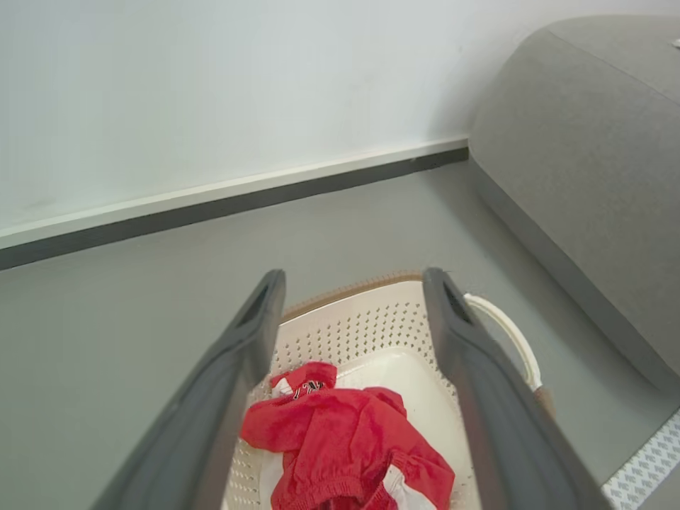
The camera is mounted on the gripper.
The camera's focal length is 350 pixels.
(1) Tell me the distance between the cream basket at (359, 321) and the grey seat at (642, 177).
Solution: Just about 36.4 centimetres.
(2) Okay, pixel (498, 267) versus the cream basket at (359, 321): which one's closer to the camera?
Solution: That's the cream basket at (359, 321).
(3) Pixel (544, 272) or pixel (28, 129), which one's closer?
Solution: Going with pixel (28, 129).
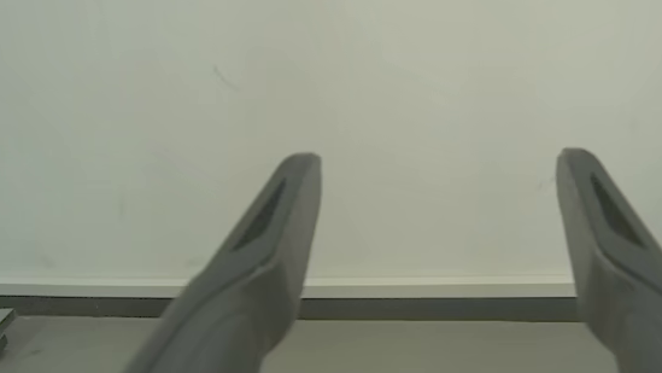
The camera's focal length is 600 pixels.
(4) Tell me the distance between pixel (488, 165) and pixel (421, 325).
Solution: Just about 25.6 centimetres.
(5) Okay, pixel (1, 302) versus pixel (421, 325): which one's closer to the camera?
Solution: That's pixel (421, 325).
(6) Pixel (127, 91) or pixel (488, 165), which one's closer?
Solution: Going with pixel (488, 165).
